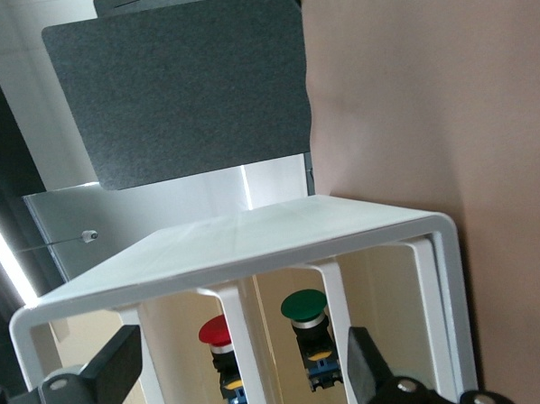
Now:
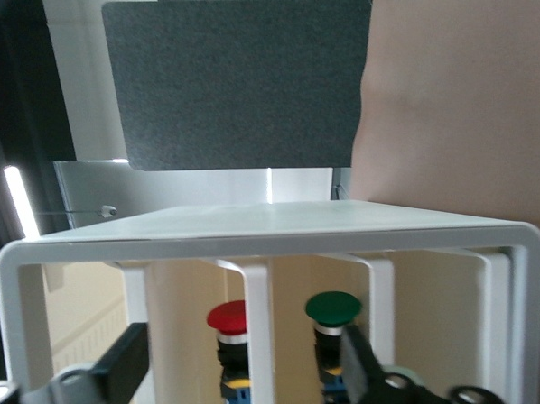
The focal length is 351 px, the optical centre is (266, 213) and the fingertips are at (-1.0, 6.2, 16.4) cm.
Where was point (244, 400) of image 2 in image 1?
[242, 397]
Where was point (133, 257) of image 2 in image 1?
[125, 301]
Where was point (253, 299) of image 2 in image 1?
[230, 316]
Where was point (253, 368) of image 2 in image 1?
[241, 371]
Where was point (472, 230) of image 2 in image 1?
[396, 226]
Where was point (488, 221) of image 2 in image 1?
[410, 214]
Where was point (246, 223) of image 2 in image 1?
[217, 249]
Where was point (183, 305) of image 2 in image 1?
[177, 326]
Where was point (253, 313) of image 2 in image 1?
[233, 327]
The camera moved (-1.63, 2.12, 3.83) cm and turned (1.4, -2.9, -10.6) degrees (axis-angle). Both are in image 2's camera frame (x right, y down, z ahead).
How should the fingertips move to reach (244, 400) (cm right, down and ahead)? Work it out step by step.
Same point in image 1: (242, 397)
Lens distortion: small
Corrected for the turn = (242, 397) rotated by (-1.4, 2.9, 10.6) degrees = (225, 401)
Shift in x = 225 - 244 = -19 px
Pixels from centre = 225 - 266 = -41 px
Depth = (focal length * move right - pixels from centre * move ahead) / shift = (351 * (-1.63) - (-41) * 3.83) / (-19) = (-572.13 - (-157.03)) / (-19) = -415.1 / (-19) = 21.8 cm
Right of the camera: about -1.4 cm
Down from the camera: about 11.8 cm
Offset = (right, down, depth) - fingertips = (-1.4, 11.8, 21.8) - (-1.0, 6.2, 16.4) = (-0.4, 5.6, 5.4) cm
Would the fingertips close on that exact spot? no
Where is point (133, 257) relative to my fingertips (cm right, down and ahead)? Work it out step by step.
Same point in image 1: (125, 301)
Lens distortion: small
Corrected for the turn = (125, 301) rotated by (-1.4, 2.9, 10.6) degrees = (130, 283)
Shift in y = 283 - 257 = 26 px
Pixels from centre = 283 - 213 = 70 px
Depth = (focal length * move down - pixels from centre * move ahead) / shift = (351 * 2.12 - 70 * 3.83) / 26 = (744.12 - 268.1) / 26 = 476.02 / 26 = 18.3 cm
Right of the camera = (x - centre x) * depth / focal length = (133 - 266) * 18.3 / 351 = -6.9 cm
Down from the camera = (y - centre y) * depth / focal length = (257 - 213) * 18.3 / 351 = 2.3 cm
Offset = (right, down, depth) - fingertips = (-6.9, 2.3, 18.3) - (-1.0, 6.2, 16.4) = (-5.9, -3.9, 1.9) cm
Would the fingertips close on that exact spot? no
